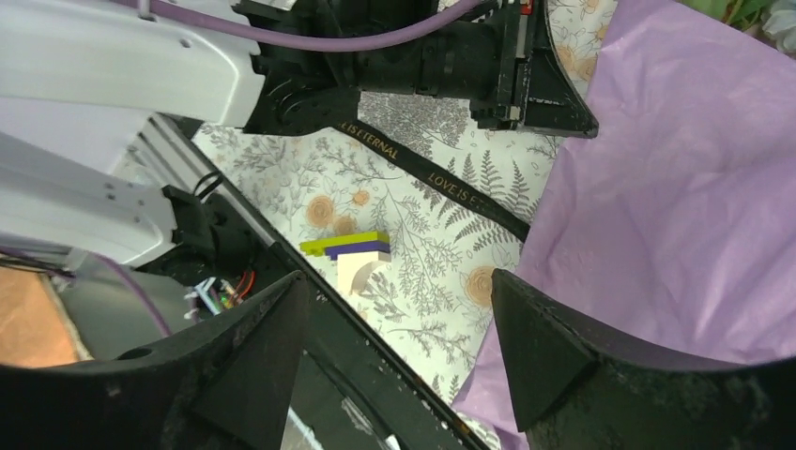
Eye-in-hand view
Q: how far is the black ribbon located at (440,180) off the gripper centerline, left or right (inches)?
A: Right: 1.7 inches
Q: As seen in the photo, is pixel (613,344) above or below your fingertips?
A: Below
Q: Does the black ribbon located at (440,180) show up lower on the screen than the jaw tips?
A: No
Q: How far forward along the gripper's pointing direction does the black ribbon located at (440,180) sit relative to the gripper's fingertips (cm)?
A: 23.8 centimetres
